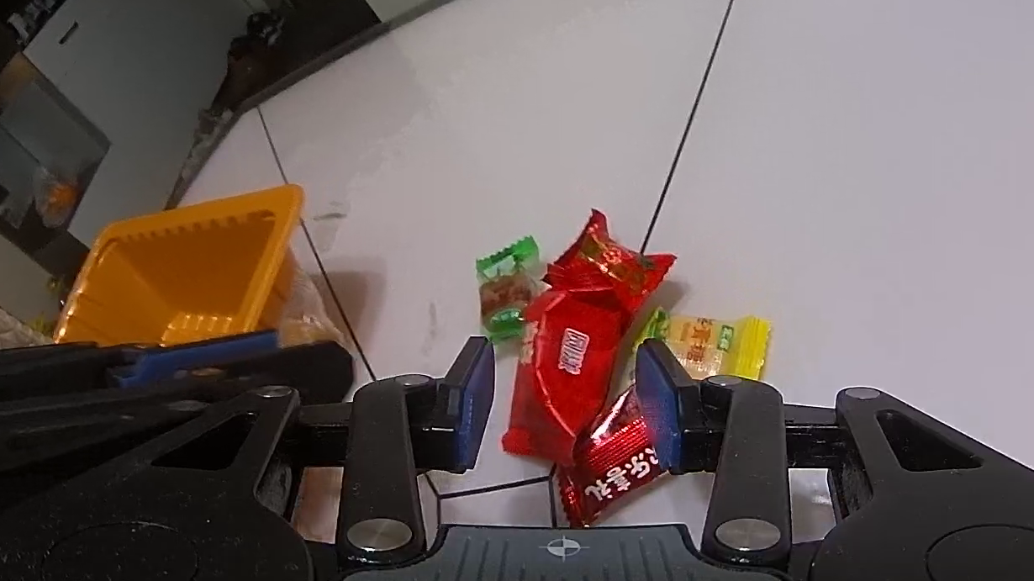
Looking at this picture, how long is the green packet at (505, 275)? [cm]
Approximately 3.6 centimetres.
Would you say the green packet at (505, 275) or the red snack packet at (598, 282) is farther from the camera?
The green packet.
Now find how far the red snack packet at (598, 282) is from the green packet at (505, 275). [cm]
Approximately 5.1 centimetres.
